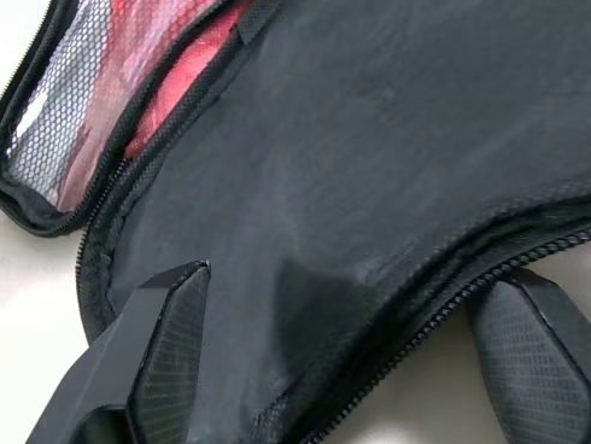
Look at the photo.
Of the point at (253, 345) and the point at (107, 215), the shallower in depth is the point at (253, 345).
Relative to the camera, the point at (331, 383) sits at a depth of 0.096 metres.
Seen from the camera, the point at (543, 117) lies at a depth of 0.110 metres.
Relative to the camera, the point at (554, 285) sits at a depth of 0.080 metres.
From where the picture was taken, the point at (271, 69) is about 0.178 metres away.
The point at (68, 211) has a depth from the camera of 0.211 metres.
